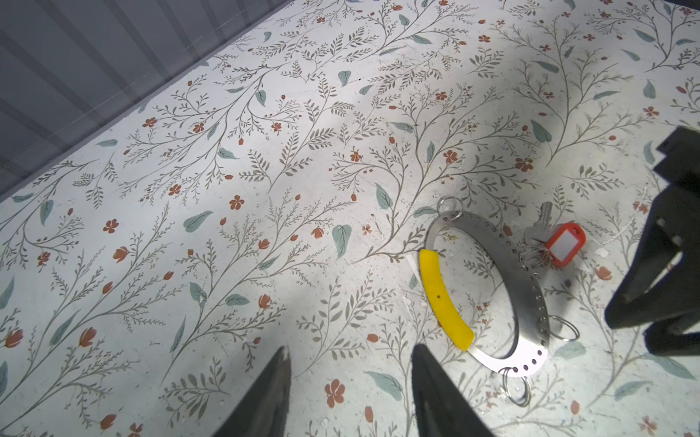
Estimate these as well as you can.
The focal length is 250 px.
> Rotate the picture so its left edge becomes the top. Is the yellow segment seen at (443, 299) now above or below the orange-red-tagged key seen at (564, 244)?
above
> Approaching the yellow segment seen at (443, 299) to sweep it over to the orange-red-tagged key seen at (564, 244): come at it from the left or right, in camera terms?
left
